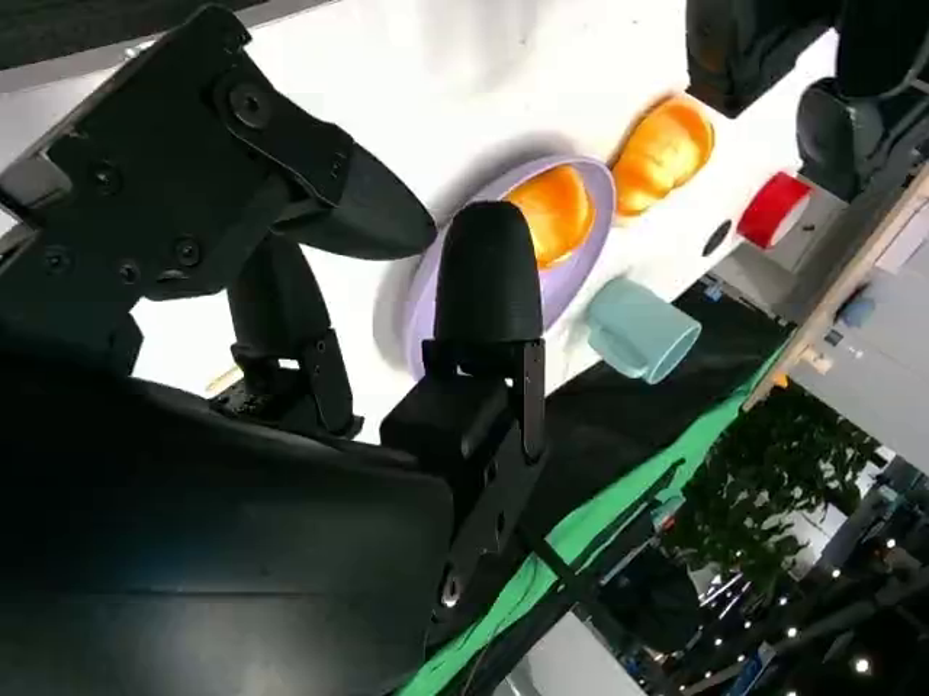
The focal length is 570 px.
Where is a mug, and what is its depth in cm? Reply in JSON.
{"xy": [640, 328], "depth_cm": 56.5}
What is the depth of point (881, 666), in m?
3.818
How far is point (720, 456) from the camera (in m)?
4.110
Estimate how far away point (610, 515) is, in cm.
105.9
